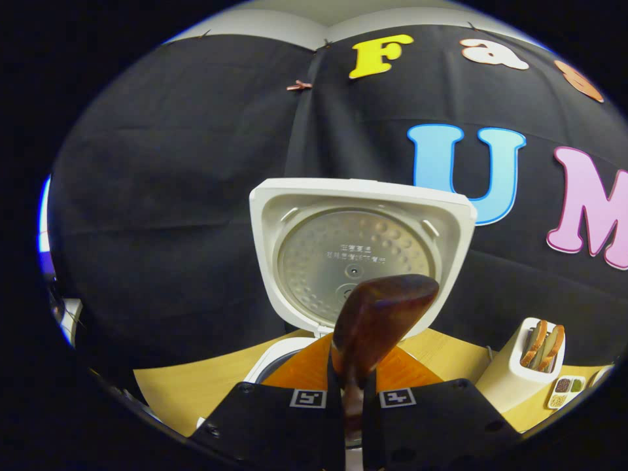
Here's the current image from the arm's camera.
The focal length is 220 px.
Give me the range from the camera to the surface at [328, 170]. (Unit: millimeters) 694 mm.
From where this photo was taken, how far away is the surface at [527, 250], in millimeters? 302 mm.
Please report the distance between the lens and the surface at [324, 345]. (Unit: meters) 0.114 m.
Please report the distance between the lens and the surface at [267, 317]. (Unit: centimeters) 112.4 cm.
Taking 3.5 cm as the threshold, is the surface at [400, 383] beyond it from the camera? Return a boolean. True
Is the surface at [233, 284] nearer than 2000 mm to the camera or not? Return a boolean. True
